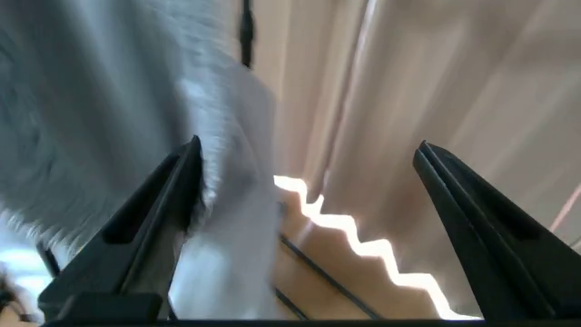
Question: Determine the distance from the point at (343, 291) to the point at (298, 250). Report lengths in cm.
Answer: 20.1 centimeters

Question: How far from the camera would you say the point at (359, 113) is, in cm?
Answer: 66.9 centimeters

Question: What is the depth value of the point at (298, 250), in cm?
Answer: 103.5 centimeters

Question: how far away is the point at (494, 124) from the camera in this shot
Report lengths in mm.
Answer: 513 millimeters

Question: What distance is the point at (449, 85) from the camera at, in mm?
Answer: 515 millimeters

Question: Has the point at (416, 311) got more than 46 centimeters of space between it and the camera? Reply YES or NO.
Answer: YES

